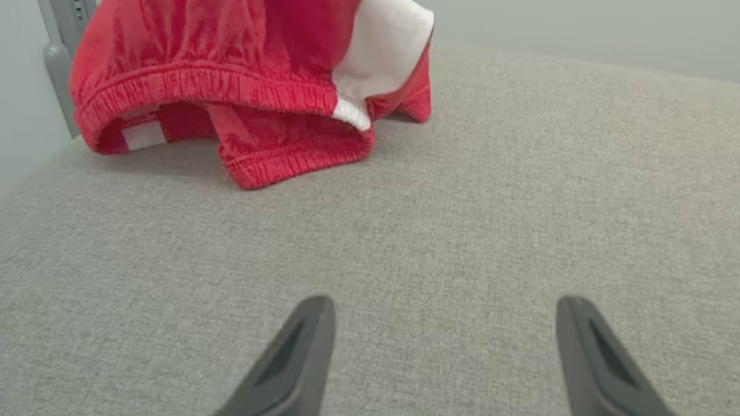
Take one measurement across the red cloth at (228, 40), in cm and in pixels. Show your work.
Actual size ≈ 18.2 cm
Edge pixels: (82, 40), (427, 40)
Size in the image = 427 - 82 = 345 px
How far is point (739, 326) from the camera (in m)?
0.240
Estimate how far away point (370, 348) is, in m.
0.222
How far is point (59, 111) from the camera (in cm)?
77.8
